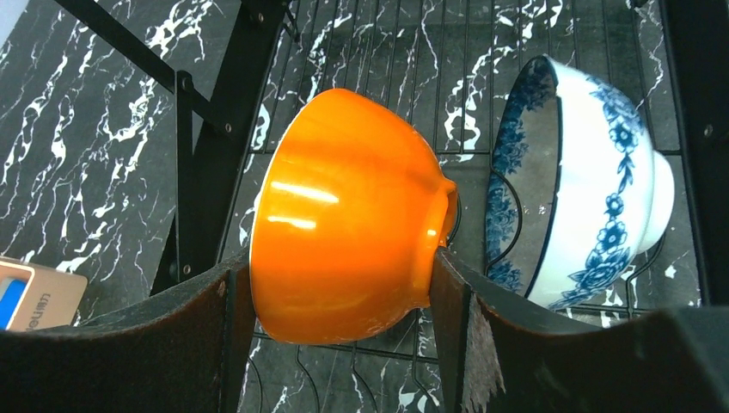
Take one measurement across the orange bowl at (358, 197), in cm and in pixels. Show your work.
Real size ≈ 9.5 cm
Edges: (314, 344), (386, 108)
Size in pixels = √((386 − 314)² + (344 − 108)²) = 247 px
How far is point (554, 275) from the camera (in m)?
0.130
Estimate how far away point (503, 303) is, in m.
0.087
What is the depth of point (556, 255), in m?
0.126
